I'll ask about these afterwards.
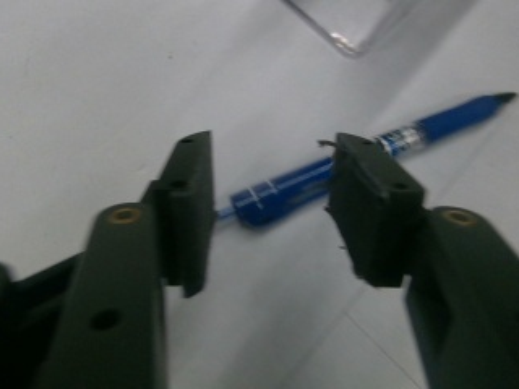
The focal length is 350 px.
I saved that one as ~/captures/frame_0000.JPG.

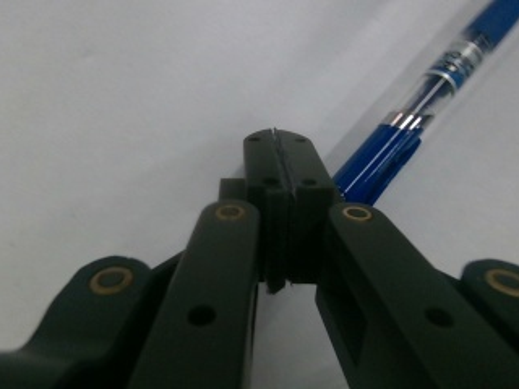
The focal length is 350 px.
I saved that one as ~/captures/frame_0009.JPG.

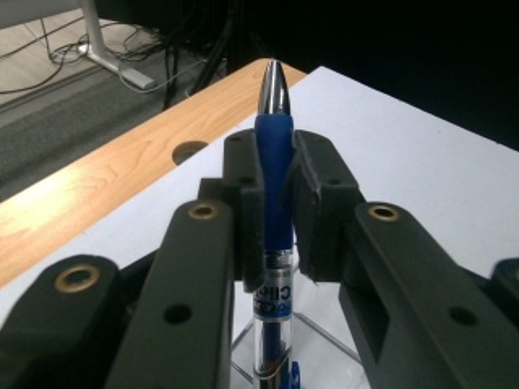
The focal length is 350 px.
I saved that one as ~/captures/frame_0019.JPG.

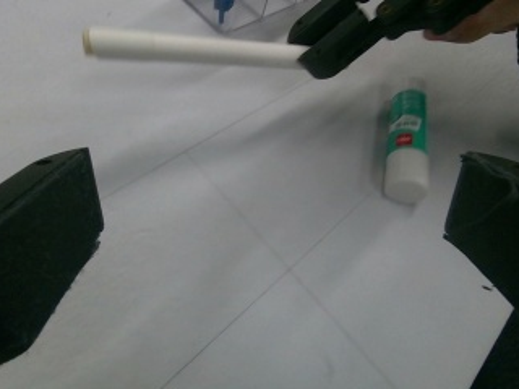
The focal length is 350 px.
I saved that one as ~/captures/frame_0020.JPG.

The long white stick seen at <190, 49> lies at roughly 0.17 m from the camera.
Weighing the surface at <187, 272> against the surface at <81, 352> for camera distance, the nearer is the surface at <81, 352>.
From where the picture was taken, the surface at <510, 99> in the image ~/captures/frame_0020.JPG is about 0.32 m away.
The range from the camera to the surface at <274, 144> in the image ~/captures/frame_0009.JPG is 0.09 m.
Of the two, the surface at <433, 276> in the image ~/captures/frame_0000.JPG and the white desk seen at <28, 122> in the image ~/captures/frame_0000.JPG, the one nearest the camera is the surface at <433, 276> in the image ~/captures/frame_0000.JPG.
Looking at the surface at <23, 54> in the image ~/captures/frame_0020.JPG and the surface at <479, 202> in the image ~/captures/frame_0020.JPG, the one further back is the surface at <23, 54> in the image ~/captures/frame_0020.JPG.
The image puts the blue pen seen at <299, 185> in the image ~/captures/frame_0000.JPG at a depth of 0.13 m.
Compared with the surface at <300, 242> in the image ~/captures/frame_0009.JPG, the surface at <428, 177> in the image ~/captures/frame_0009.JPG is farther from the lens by 0.04 m.
